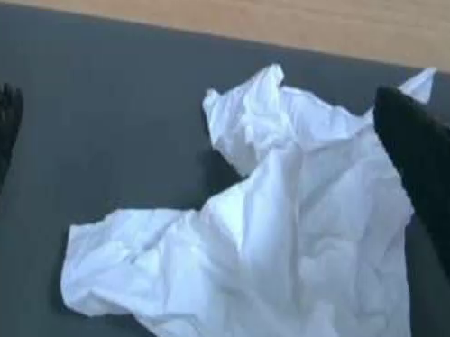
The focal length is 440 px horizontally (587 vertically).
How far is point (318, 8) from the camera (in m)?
0.252
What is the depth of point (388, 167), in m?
0.160
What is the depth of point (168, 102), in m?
0.192
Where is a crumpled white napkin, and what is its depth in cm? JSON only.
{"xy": [275, 259], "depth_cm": 13.0}
